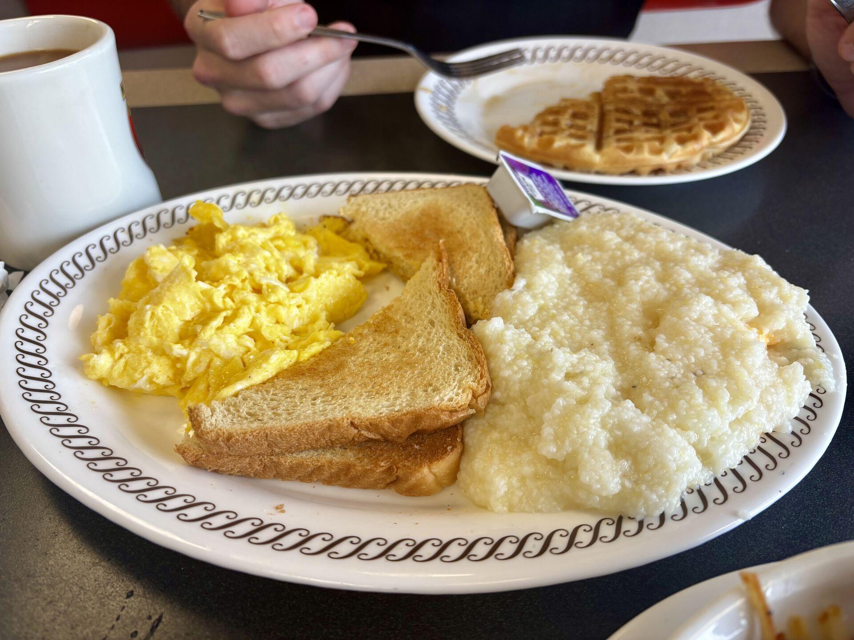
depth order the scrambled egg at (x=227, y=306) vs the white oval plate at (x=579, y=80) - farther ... white oval plate
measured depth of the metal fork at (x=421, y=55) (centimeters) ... 46
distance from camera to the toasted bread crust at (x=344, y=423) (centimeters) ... 28
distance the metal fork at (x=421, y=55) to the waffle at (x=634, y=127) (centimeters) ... 13
